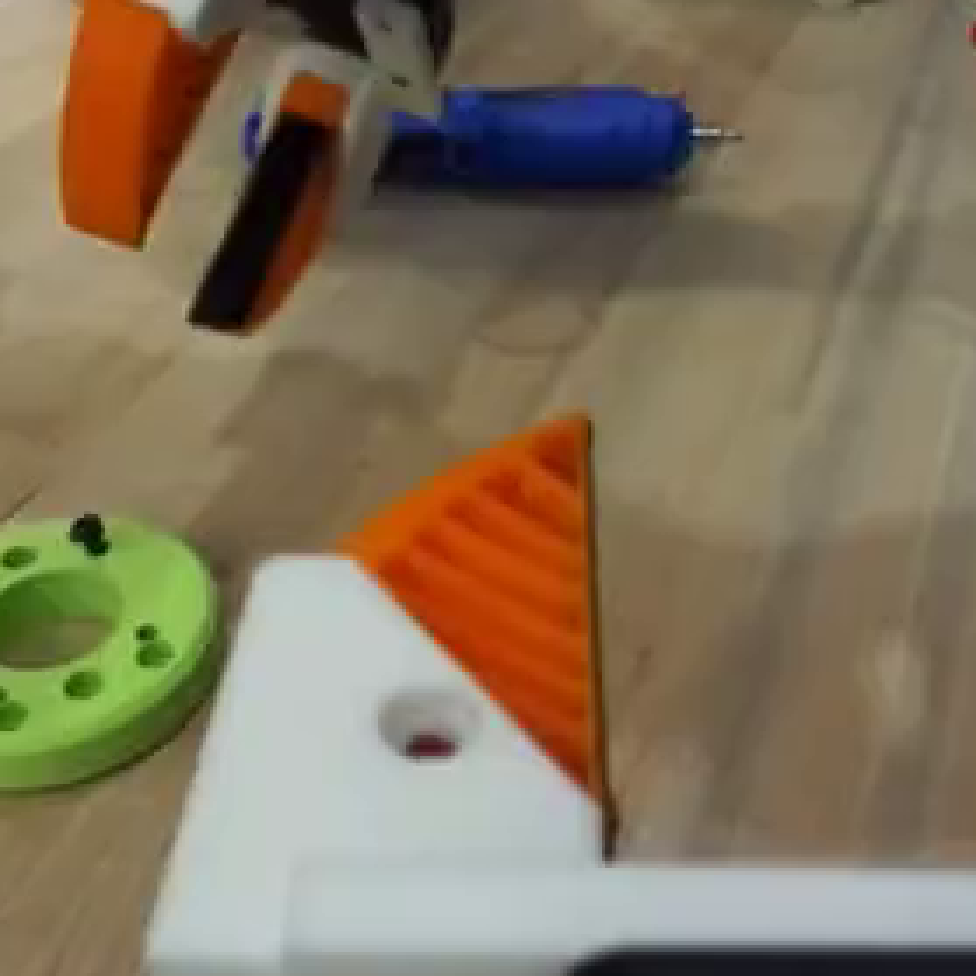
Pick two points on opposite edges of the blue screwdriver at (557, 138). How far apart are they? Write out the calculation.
Actual span ~ 4.4 cm
Opposite edges: (557, 89), (557, 187)
Span in the image = 187 - 89 = 98 px
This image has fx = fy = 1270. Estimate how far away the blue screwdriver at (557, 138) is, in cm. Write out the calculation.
Distance from the camera = focal length * actual span / span in the image = 1270 * 4.4 / 98 = 57.0 cm
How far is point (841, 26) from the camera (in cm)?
79.7
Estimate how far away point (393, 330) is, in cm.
50.8
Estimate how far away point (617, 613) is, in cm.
39.1
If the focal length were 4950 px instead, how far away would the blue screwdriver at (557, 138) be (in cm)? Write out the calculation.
Distance from the camera = focal length * actual span / span in the image = 4950 * 4.4 / 98 = 222.2 cm
